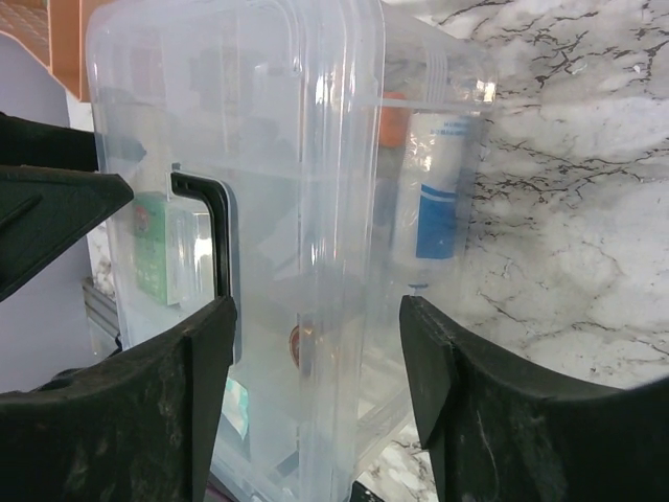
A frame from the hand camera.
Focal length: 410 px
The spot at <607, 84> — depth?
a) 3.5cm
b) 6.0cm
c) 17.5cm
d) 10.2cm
c)

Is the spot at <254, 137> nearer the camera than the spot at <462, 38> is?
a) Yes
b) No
a)

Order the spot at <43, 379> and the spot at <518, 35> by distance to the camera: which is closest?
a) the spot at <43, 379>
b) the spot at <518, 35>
b)

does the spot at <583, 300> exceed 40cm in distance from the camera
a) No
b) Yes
a)

